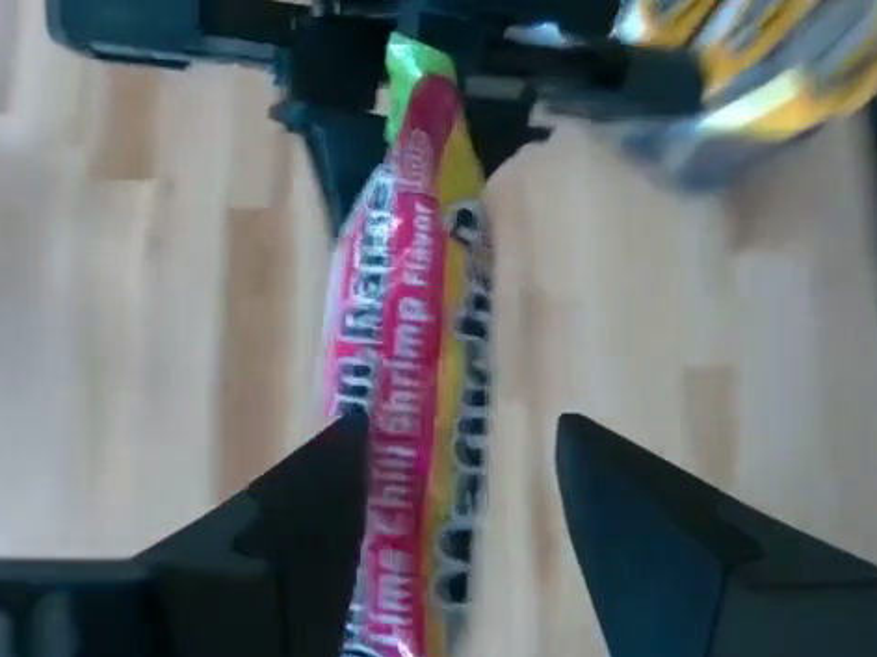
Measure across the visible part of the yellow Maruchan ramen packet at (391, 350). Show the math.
Real size ≈ 3.3 cm
Edge pixels: (327, 349), (487, 353)
Apparent size = √((487 - 327)² + (353 - 349)²) = 160 px
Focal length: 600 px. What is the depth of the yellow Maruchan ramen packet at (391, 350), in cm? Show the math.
Distance = focal length × real size / apparent size = 600 × 3.3 / 160 = 12.4 cm
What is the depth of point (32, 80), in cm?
37.0
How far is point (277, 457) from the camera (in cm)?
33.3
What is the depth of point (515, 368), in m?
0.349
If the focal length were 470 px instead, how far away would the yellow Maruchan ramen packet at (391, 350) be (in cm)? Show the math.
Distance = focal length × real size / apparent size = 470 × 3.3 / 160 = 9.7 cm
